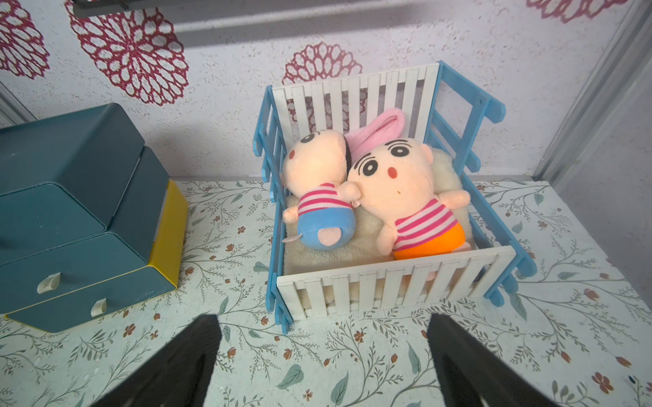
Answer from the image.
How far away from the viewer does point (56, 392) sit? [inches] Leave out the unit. 11.9
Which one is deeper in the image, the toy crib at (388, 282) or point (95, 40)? point (95, 40)
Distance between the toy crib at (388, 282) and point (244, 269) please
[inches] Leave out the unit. 9.8
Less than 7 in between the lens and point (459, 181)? No
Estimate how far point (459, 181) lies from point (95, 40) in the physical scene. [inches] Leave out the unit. 27.5
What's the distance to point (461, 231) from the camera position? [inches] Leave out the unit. 11.2
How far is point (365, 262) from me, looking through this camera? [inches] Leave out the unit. 12.2
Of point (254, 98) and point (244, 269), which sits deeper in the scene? point (254, 98)
